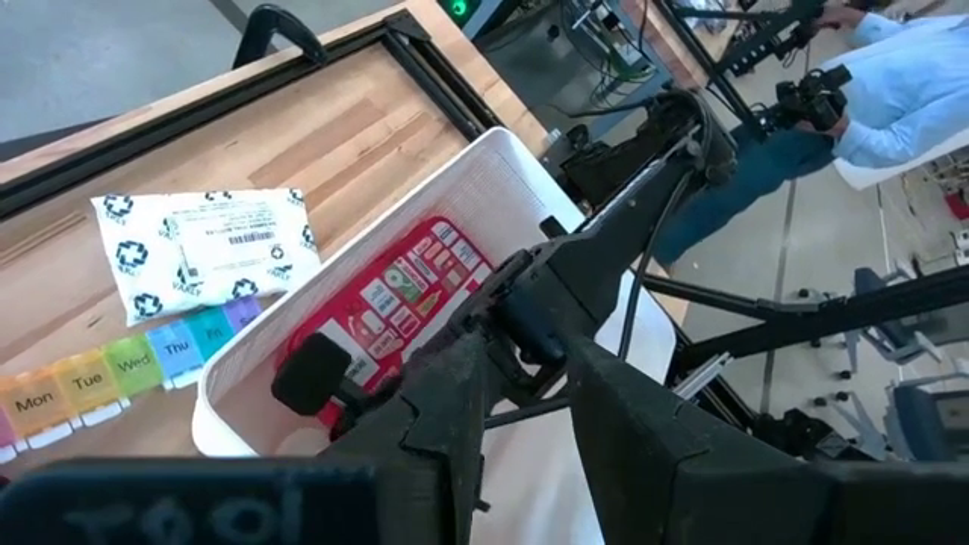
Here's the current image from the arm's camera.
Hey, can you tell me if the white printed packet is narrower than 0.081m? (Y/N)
N.

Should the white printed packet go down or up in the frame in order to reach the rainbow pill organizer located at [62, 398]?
down

